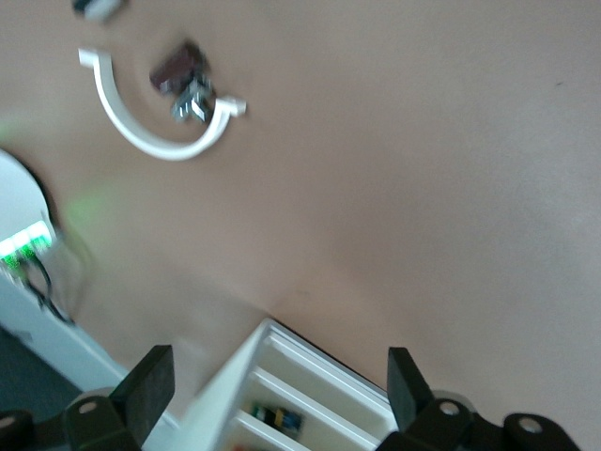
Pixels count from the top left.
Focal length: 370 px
Query: From the camera's perspective on the wrist, up or down to point at the button at (274, 418)?
Result: down
